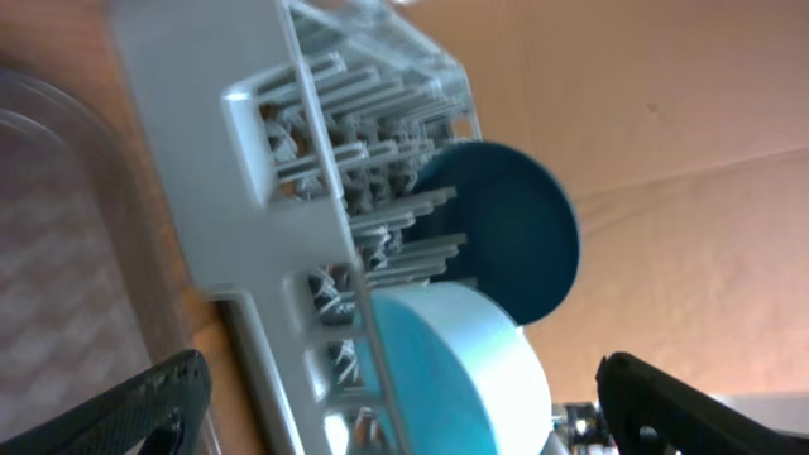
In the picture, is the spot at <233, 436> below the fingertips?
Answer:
Yes.
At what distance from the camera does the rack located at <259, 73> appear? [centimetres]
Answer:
19.5 centimeters.
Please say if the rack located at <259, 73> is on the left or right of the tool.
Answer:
Left.
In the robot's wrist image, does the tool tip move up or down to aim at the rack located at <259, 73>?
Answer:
Up.
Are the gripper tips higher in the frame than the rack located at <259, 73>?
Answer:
No.
